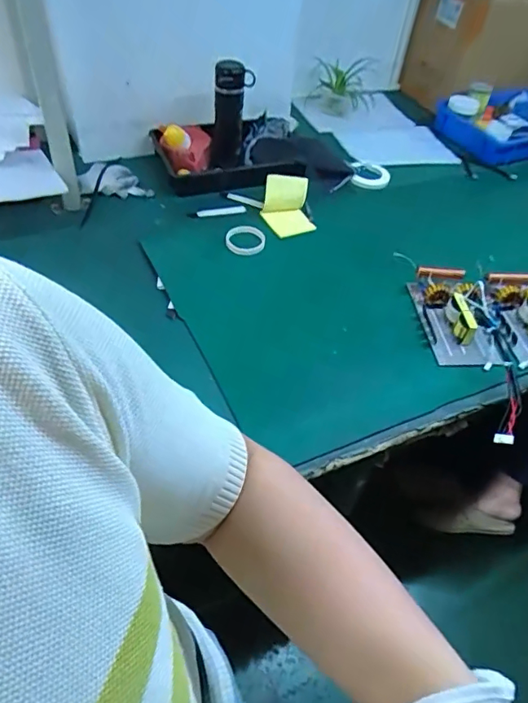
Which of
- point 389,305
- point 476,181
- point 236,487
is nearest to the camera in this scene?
point 236,487

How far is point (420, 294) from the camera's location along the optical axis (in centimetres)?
104.6

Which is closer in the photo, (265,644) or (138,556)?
(138,556)

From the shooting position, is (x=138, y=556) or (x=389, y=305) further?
(x=389, y=305)

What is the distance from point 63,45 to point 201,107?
460mm

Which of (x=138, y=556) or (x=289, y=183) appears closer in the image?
(x=138, y=556)

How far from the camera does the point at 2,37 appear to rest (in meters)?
1.140

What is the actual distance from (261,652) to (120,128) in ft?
4.589

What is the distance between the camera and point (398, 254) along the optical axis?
1120mm

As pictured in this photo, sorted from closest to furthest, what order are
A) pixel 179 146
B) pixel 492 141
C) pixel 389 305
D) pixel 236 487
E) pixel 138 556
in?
pixel 138 556 → pixel 236 487 → pixel 389 305 → pixel 179 146 → pixel 492 141

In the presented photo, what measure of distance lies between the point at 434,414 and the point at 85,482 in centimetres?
73.6

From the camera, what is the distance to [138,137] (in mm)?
1320

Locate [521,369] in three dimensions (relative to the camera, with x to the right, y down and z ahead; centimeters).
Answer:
(48.1, 3.4, 92.9)

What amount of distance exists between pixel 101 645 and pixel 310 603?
0.167 m

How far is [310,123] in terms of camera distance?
5.173ft

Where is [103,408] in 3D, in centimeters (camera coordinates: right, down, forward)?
(-6.8, 2.4, 20.9)

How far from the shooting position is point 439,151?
56.77 inches

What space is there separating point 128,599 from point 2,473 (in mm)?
70

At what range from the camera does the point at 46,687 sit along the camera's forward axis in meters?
0.165

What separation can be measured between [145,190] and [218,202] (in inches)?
6.99

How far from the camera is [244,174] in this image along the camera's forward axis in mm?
1291

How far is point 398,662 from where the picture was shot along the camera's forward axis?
0.906 feet

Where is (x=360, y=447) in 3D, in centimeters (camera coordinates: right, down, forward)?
(15.5, 15.3, 79.5)
